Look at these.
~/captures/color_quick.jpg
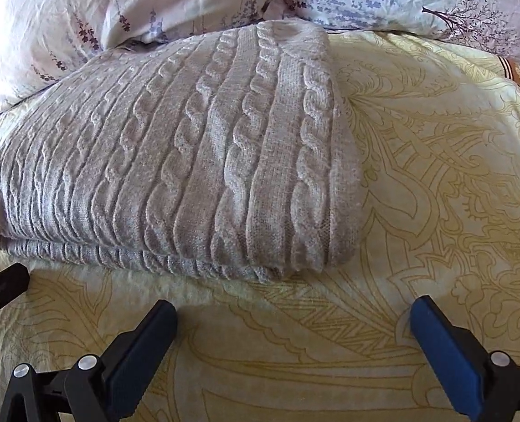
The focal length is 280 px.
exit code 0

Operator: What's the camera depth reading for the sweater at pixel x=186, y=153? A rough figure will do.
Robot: 11cm
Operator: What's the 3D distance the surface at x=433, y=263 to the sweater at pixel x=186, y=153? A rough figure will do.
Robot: 12cm
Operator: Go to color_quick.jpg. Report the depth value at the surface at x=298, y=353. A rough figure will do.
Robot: 10cm
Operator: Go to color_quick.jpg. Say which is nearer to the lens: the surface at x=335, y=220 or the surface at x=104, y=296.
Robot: The surface at x=335, y=220
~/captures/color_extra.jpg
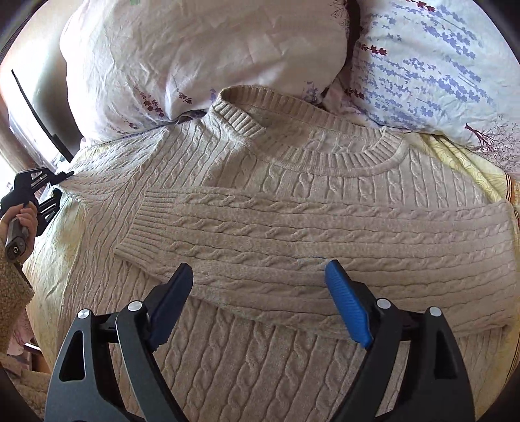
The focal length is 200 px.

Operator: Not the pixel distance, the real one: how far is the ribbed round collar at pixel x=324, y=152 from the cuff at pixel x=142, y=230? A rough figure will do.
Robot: 19cm
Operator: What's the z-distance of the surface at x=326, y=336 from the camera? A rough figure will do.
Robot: 10cm
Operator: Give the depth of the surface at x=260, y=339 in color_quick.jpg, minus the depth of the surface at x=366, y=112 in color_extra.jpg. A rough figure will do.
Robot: -9cm
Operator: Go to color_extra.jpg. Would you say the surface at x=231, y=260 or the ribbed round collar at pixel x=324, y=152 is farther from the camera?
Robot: The ribbed round collar at pixel x=324, y=152
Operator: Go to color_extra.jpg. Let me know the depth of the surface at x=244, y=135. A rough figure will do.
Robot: 19cm
